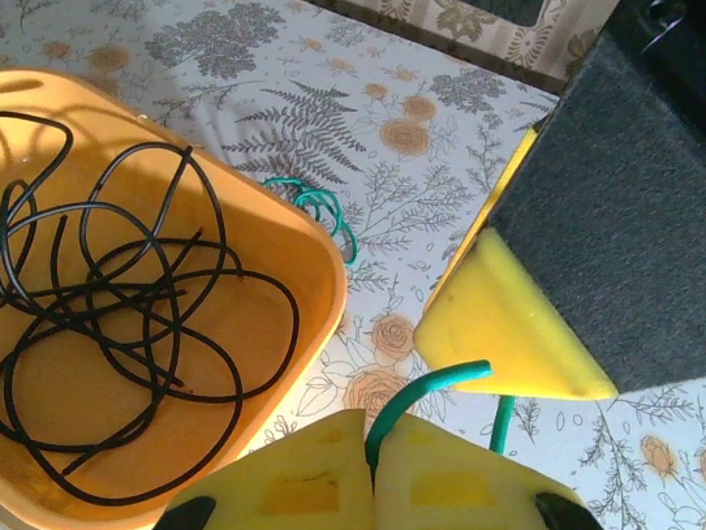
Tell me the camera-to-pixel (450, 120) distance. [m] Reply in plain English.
Estimated at 0.420m.
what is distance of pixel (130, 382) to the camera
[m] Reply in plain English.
Around 0.256m.
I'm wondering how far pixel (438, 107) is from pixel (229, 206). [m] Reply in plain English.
Just about 0.231m.
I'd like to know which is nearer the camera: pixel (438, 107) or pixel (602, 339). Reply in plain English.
It's pixel (602, 339).
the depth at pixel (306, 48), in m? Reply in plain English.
About 0.444m from the camera.
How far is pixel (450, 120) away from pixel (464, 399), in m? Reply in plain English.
Somewhere around 0.239m.
